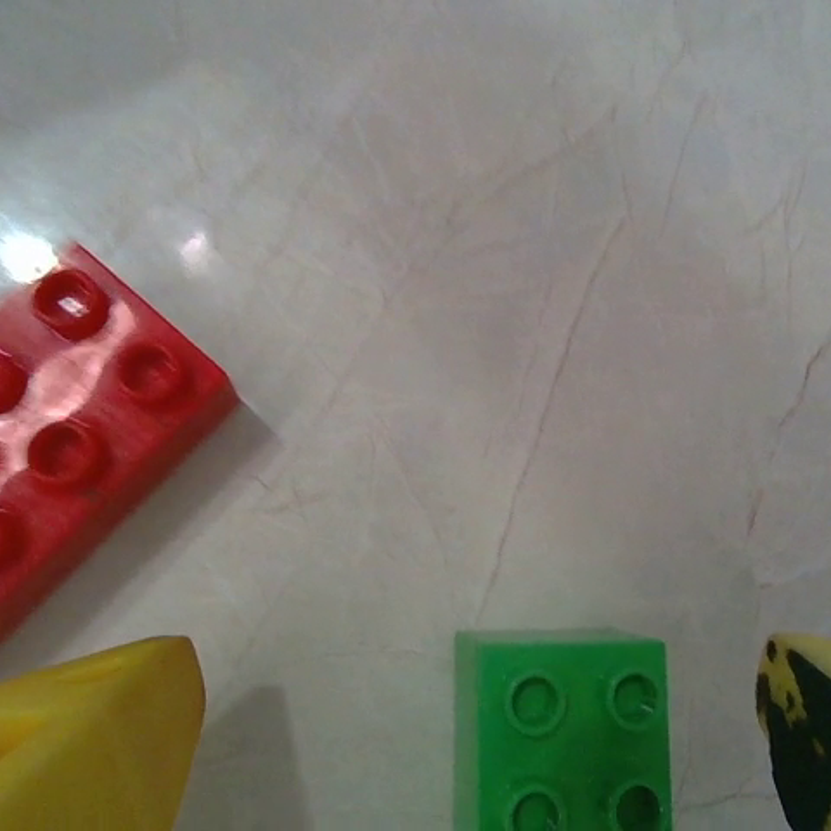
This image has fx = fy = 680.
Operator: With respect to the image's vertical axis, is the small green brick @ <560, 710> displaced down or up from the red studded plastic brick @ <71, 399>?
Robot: Down
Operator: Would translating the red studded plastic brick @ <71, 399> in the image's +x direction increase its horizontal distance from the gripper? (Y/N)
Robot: N
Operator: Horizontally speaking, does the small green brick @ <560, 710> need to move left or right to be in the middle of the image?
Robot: Left
